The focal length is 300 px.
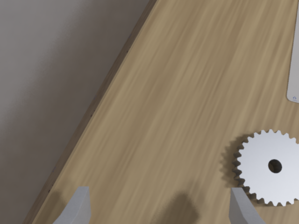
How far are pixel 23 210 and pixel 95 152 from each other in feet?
2.17

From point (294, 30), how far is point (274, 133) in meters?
0.08

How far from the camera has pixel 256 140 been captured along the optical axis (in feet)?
0.56

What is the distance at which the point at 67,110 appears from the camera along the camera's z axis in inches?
28.87

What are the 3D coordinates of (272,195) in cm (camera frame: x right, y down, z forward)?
(6.6, 4.5, 16.0)

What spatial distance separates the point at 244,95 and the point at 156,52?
0.06m

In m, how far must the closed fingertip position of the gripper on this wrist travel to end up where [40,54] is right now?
0.43

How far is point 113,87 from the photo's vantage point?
190mm

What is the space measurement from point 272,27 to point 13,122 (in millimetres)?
455

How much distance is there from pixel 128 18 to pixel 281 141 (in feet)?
2.52

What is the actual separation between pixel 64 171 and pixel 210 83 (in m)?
0.10

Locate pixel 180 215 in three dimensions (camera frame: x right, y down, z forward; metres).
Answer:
(0.017, 0.058, 0.166)

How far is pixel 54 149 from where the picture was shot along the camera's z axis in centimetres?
76.3

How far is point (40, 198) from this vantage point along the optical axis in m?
0.79

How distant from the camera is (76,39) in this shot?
0.61 m

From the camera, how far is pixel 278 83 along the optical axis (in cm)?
19.4

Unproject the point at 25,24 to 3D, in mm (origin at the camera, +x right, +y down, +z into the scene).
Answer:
(-180, -126, 437)

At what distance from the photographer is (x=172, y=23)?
206 mm

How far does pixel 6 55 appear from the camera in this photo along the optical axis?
0.43 m
